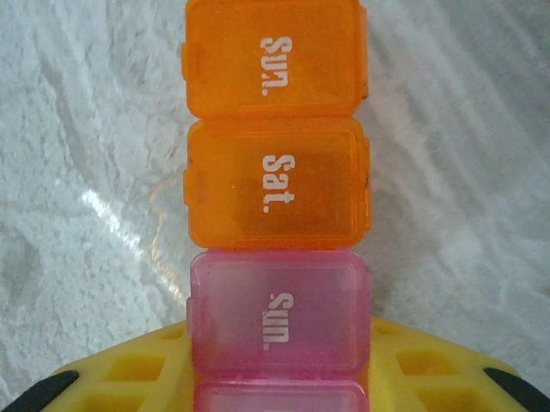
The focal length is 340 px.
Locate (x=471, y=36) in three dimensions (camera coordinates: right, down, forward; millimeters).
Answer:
(57, -50, 97)

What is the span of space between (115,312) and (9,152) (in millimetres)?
63

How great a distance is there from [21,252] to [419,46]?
0.461ft

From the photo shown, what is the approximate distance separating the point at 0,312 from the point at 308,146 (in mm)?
114

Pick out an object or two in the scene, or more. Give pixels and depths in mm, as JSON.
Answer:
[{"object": "pill organizer strip", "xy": [275, 215], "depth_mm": 71}]

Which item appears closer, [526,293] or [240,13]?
[240,13]

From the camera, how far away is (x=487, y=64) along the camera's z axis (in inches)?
3.81

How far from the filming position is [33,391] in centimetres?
5.8

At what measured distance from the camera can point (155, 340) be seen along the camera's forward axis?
7.7cm

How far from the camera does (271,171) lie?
7.1 cm

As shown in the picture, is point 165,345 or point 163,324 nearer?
point 165,345

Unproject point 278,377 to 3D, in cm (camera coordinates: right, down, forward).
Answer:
(0.1, 3.6, 7.1)

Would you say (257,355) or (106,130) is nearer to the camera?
(257,355)

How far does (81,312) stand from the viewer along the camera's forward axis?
0.106 meters

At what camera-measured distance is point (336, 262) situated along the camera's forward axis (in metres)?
0.070

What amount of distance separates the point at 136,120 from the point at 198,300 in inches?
2.53

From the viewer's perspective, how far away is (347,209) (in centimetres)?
7.0

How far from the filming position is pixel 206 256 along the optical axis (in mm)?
72
